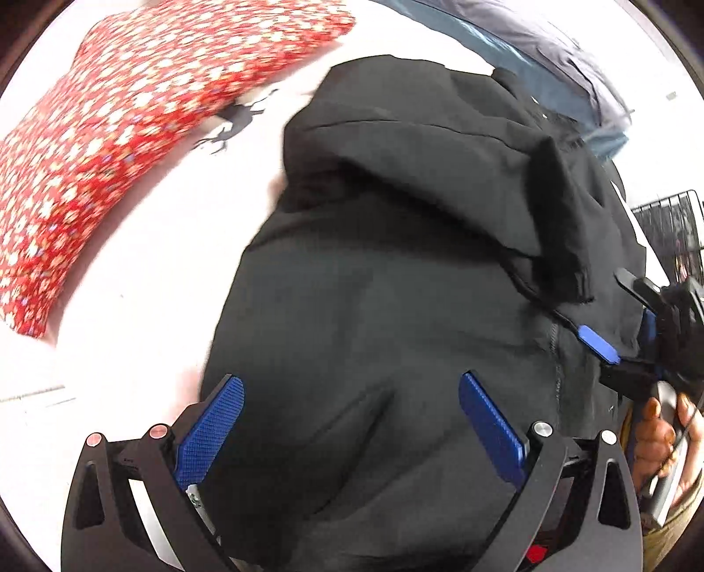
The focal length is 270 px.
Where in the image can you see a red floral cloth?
(110, 110)

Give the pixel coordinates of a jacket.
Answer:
(396,308)

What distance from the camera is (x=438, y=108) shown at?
172 millimetres

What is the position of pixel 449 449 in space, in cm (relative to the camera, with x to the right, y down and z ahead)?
(7.3, 11.4, 16.7)

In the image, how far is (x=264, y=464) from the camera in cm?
15.5

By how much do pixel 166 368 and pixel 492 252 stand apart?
0.295 meters

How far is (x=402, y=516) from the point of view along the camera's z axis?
0.473 ft

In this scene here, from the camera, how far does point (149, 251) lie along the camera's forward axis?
0.617 feet

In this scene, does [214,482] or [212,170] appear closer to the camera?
[214,482]

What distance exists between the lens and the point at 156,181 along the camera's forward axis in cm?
19.5

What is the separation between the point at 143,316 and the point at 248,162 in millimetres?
166

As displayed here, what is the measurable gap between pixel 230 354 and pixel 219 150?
0.616 feet

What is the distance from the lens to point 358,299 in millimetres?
186

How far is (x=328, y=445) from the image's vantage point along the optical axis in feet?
0.530

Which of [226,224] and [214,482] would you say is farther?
[226,224]

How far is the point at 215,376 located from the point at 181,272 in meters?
0.092

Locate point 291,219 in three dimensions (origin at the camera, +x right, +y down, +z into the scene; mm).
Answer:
(-44, -57, 196)

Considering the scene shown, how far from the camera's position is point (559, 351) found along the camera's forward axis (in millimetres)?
211
